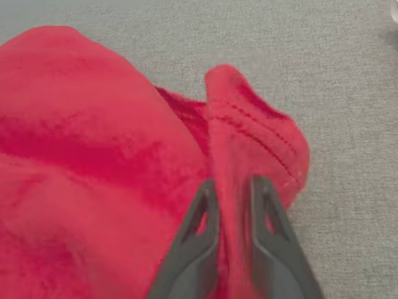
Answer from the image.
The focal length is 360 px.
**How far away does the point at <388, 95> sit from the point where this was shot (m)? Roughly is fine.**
Looks like 0.20 m.

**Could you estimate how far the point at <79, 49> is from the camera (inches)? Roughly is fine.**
About 9 in from the camera.

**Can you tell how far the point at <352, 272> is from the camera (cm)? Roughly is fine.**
About 15 cm from the camera.

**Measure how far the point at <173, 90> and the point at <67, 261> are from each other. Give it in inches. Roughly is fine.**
They're about 5 in apart.

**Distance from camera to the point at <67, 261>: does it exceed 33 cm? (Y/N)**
N.

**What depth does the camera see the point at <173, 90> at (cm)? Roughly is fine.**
Close to 24 cm.

